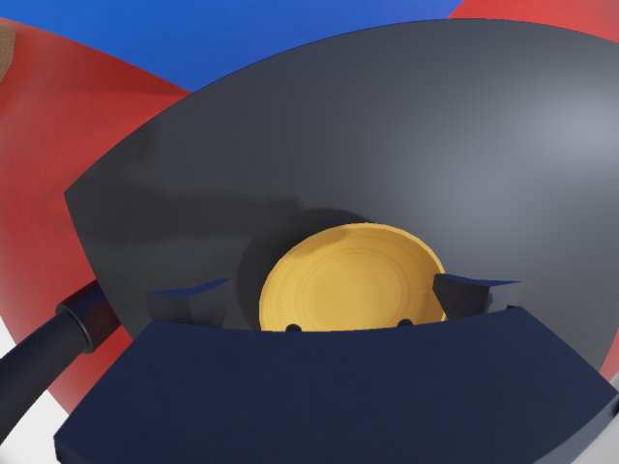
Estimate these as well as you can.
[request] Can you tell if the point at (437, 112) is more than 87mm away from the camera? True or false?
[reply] True
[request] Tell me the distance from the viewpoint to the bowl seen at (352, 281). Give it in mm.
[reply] 207mm
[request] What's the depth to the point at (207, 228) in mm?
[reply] 203mm
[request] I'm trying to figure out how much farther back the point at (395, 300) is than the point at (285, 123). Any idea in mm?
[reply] 32mm
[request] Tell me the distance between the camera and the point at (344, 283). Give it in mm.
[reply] 208mm
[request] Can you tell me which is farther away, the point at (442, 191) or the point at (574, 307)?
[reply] The point at (574, 307)
